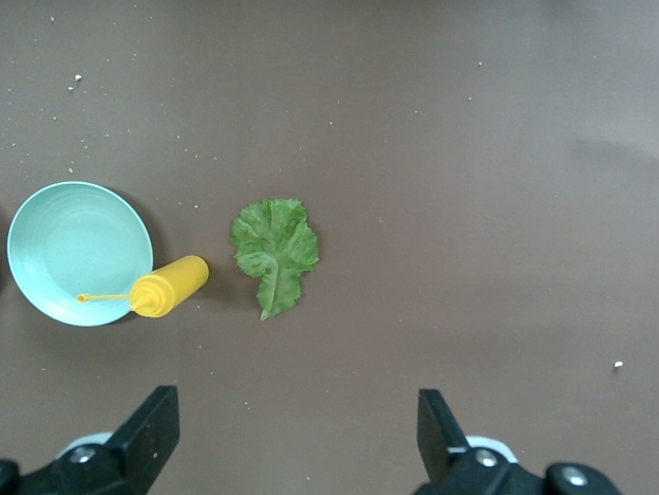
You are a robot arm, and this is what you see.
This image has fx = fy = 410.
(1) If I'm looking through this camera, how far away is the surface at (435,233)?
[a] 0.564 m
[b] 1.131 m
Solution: [a] 0.564 m
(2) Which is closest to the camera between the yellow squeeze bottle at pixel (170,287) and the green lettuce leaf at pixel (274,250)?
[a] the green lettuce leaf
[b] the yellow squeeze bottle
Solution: [b] the yellow squeeze bottle
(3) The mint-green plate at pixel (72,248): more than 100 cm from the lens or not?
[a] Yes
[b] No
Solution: [b] No
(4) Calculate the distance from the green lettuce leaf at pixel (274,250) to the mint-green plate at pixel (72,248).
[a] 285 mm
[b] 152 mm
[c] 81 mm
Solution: [a] 285 mm
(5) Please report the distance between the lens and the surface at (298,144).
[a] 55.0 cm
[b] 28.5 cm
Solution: [a] 55.0 cm
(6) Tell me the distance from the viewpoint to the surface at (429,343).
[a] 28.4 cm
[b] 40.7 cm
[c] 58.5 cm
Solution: [c] 58.5 cm
